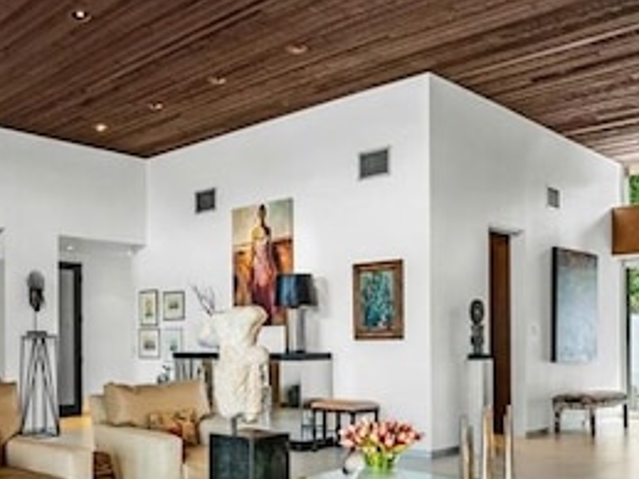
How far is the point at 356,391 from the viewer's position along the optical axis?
778 cm

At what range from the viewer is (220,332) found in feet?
12.2

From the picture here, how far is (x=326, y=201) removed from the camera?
26.8 ft

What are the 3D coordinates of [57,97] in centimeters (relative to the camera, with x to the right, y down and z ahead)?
(-263, -140, 756)

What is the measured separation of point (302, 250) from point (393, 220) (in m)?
1.15

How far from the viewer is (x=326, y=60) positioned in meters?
6.99

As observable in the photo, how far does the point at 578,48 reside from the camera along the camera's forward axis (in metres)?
7.09

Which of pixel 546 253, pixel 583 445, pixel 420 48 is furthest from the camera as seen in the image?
pixel 546 253

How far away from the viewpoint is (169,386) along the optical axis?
4857mm

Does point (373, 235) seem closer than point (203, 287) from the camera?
Yes

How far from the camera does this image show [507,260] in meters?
9.13

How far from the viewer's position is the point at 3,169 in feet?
27.8

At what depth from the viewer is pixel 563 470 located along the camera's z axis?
6630 millimetres

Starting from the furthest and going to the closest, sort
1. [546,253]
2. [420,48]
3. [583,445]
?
[546,253] → [583,445] → [420,48]

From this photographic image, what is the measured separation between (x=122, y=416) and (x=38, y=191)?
5.06 m

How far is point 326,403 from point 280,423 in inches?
28.3

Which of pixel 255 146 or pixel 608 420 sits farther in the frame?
pixel 608 420

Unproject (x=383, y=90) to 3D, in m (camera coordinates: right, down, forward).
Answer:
(0.57, -1.40, 7.80)

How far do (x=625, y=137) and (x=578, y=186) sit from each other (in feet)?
2.52

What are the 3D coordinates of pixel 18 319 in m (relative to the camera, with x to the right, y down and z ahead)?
(-3.48, 0.92, 8.35)

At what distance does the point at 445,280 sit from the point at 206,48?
10.2ft

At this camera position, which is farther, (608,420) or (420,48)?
(608,420)

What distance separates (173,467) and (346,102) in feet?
16.2
